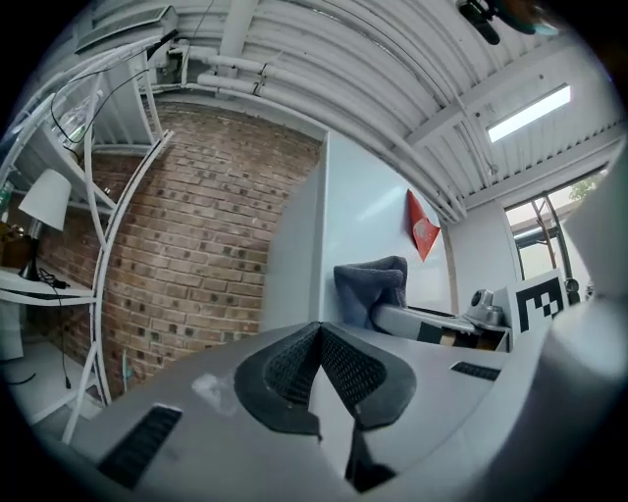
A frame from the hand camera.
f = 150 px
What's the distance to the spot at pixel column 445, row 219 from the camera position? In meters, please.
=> 2.294 meters
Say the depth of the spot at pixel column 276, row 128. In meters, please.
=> 1.004 meters
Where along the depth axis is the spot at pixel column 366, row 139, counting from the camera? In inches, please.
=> 43.4 inches
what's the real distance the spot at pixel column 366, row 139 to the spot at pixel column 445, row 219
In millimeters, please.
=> 2369 millimeters
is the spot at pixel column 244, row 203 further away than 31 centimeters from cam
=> Yes
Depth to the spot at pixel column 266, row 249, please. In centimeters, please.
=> 76.2 centimeters
